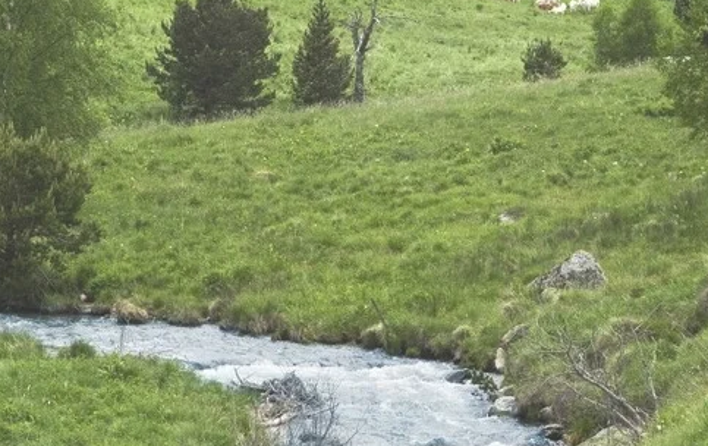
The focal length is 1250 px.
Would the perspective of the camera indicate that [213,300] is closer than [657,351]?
No

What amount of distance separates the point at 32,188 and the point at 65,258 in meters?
3.03

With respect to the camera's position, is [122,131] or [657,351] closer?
[657,351]

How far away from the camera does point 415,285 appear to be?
33.3 metres

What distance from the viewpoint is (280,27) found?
74525 millimetres

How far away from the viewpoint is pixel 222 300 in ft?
111

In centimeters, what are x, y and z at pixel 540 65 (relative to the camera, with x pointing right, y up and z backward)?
(902, 766, -6204)

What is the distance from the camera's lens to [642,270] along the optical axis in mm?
30802

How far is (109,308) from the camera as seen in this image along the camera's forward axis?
3335 centimetres

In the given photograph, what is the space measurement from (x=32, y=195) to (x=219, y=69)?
24137mm

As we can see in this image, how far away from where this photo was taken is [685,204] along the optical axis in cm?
3511

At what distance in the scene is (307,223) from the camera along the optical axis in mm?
38670

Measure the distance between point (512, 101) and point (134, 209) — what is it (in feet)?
57.4

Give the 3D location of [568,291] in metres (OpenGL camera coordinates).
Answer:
(5.08, -1.64, -30.19)

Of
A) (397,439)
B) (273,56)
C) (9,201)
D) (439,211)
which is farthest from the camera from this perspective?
(273,56)

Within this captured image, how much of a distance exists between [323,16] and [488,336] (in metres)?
31.6

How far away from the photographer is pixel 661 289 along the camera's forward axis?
28225 mm

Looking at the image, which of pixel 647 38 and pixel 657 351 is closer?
pixel 657 351

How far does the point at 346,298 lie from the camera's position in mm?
32824

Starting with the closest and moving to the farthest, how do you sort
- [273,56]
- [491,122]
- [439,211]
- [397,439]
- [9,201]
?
[397,439] < [9,201] < [439,211] < [491,122] < [273,56]

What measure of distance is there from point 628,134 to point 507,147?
4.09 m

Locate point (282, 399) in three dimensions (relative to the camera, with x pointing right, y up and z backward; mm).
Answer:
(-1411, -3455, -24290)

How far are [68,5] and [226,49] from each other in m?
13.4
